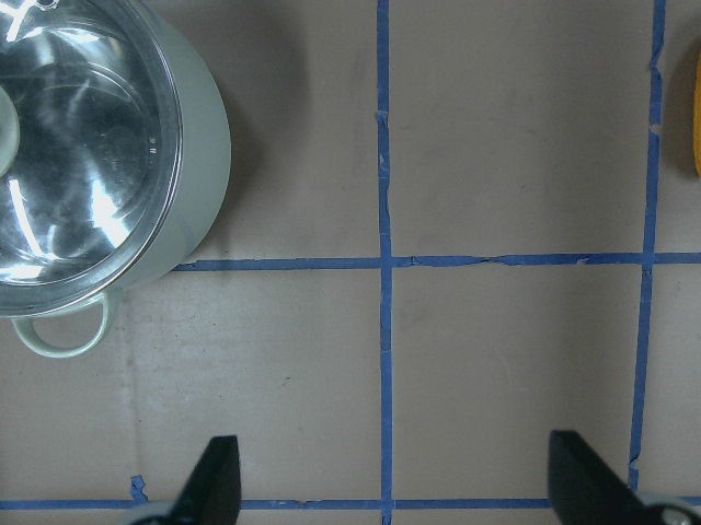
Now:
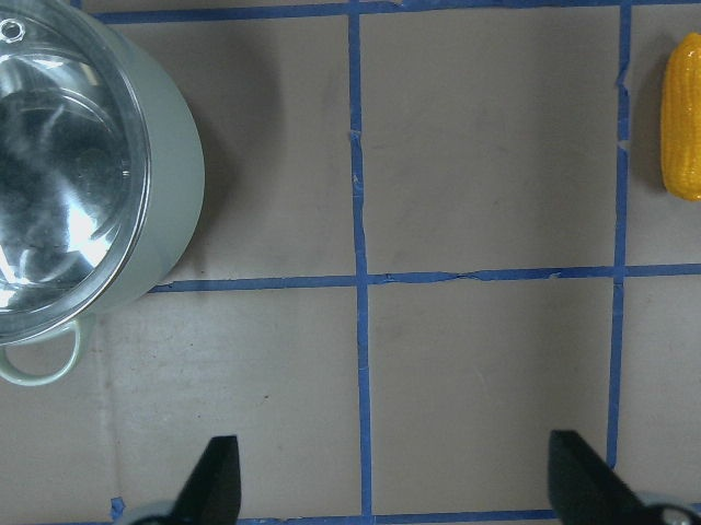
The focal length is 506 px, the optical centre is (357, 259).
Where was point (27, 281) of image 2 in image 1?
[54, 256]
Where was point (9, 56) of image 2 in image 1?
[42, 28]
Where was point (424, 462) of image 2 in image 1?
[445, 447]
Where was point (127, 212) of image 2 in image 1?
[157, 185]
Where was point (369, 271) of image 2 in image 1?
[394, 254]
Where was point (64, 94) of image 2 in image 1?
[92, 69]
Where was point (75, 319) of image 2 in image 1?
[101, 293]
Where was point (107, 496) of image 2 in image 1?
[128, 474]
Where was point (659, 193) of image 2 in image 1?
[691, 179]
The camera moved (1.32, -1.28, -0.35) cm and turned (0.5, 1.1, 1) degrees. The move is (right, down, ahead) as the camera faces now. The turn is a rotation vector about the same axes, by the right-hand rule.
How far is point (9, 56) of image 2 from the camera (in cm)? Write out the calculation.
Same point in image 1: (42, 28)
Lens distortion: small
Without the rotation = (42, 28) rotated by (-0.5, -1.1, -1) degrees = (26, 36)
Parallax in y = 36 - 56 = -20 px
Pixels from centre = 36 - 259 = -223 px
Depth = (focal length * move down - pixels from centre * move ahead) / parallax = (506 * (-1.28) - (-223) * (-0.35)) / (-20) = (-647.68 - 78.05) / (-20) = -725.73 / (-20) = 36.3 cm
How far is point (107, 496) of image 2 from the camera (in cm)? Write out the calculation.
Same point in image 1: (128, 474)
Lens distortion: small
Without the rotation = (128, 474) rotated by (-0.5, -1.1, -1) degrees = (119, 485)
Parallax in x = 119 - 107 = 12 px
Pixels from centre = 119 - 357 = -238 px
Depth = (focal length * move right - pixels from centre * move ahead) / parallax = (506 * 1.32 - (-238) * (-0.35)) / 12 = (667.92 - 83.3) / 12 = 584.62 / 12 = 48.7 cm
